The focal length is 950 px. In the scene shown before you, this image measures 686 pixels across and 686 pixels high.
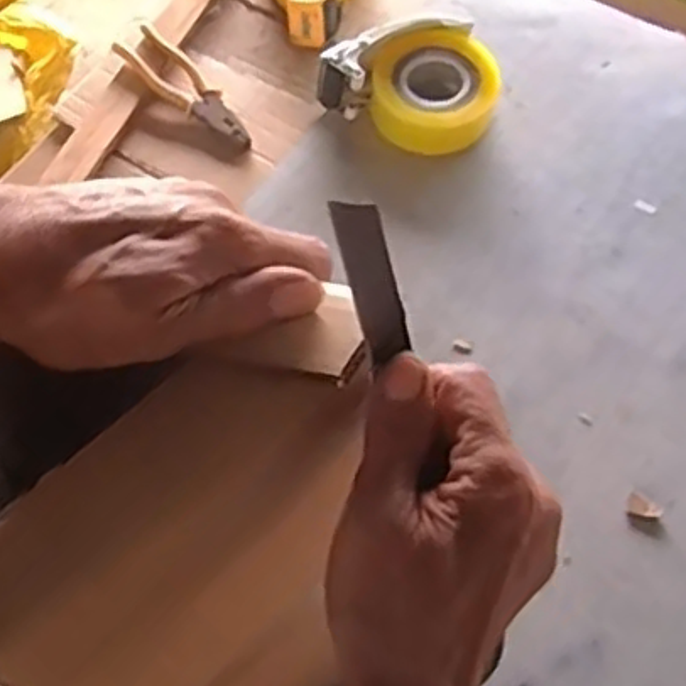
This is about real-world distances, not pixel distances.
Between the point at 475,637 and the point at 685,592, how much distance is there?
496mm

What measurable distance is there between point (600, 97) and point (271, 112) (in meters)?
0.339

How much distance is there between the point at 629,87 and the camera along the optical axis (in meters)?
1.015

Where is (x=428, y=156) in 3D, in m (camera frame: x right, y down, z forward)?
(0.083, -0.186, 0.958)

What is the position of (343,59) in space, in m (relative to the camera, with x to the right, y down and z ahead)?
(0.000, -0.274, 0.922)

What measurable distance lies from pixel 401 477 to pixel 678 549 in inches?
20.73

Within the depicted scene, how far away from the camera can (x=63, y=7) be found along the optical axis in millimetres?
2130

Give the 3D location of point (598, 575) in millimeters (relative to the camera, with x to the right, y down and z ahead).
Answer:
(198, 181, 772)

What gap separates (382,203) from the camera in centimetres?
93.1

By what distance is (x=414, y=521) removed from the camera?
0.326 metres

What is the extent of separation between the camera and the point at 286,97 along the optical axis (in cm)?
99.9

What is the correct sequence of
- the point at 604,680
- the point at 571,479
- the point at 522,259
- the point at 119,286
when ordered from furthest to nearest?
the point at 522,259 > the point at 571,479 > the point at 604,680 > the point at 119,286

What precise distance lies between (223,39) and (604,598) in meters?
0.694

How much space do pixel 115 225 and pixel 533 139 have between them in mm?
720

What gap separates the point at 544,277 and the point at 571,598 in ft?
0.972

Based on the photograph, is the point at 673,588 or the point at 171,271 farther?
the point at 673,588

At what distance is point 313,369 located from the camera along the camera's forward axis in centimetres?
33.8

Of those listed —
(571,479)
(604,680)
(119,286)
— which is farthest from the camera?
(571,479)

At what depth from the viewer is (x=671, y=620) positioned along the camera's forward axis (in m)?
0.761

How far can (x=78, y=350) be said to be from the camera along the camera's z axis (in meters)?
0.327

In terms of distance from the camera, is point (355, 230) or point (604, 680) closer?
point (355, 230)

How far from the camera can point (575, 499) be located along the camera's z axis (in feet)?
2.646

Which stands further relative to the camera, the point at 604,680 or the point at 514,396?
the point at 514,396
